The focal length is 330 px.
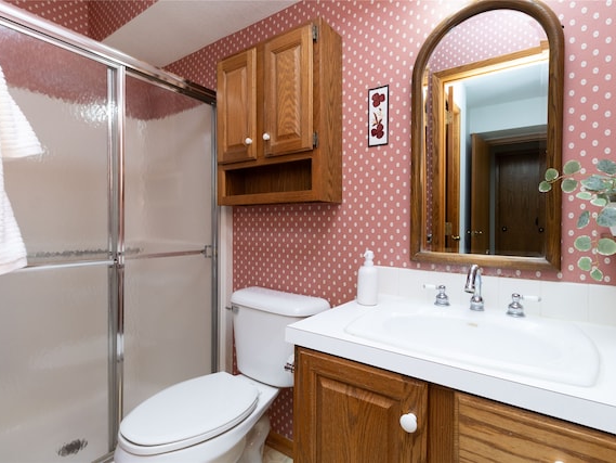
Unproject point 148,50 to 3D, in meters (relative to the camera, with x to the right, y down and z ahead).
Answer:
(-0.98, -1.12, 2.03)

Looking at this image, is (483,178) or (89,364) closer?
(483,178)

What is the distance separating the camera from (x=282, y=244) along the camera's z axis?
5.47 feet

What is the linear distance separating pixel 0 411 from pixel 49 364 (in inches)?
7.5

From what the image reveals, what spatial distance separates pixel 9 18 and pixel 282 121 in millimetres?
995

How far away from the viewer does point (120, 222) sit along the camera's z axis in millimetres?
1465

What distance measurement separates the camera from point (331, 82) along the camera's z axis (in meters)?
1.38

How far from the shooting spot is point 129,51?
2.07 meters

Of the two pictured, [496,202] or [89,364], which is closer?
[496,202]

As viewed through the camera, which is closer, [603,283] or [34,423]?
[603,283]

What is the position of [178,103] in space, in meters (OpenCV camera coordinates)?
(-0.68, -0.67, 1.71)

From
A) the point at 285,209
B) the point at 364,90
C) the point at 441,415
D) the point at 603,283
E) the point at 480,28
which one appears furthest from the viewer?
the point at 285,209

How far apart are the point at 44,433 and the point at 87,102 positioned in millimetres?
1348

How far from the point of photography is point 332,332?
93 cm

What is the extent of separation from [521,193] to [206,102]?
5.26ft

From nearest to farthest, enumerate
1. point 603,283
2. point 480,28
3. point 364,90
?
point 603,283, point 480,28, point 364,90

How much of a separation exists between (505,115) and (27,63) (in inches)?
67.6

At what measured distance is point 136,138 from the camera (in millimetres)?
1531

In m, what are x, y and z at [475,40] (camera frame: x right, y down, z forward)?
(0.59, -0.67, 1.17)

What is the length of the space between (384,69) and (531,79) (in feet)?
1.69

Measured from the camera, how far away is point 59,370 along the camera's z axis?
1.32m

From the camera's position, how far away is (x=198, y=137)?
1827mm

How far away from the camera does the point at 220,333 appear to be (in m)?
1.93
